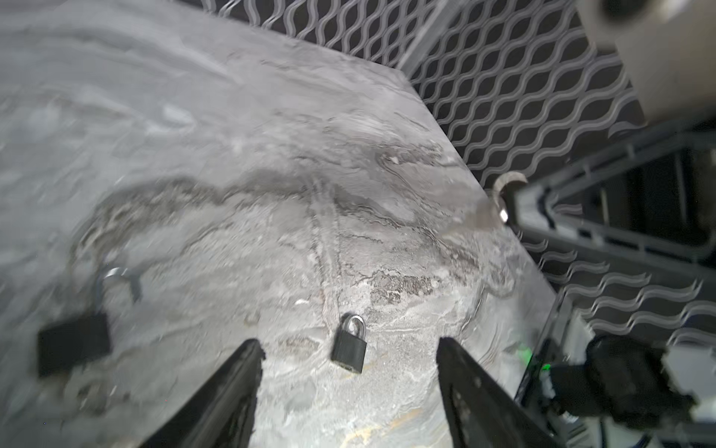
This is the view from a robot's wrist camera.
Q: Taking the shut padlock at column 348, row 351 as the fixed target, in which direction, right or left, must the open padlock at column 73, row 341 travel within the frame?
A: right B: left
A: A: right
Q: When the open padlock at column 73, row 341 is the comparison point, does the shut padlock at column 348, row 351 sit closer to the camera or farther from it?
A: farther B: closer
A: A: farther
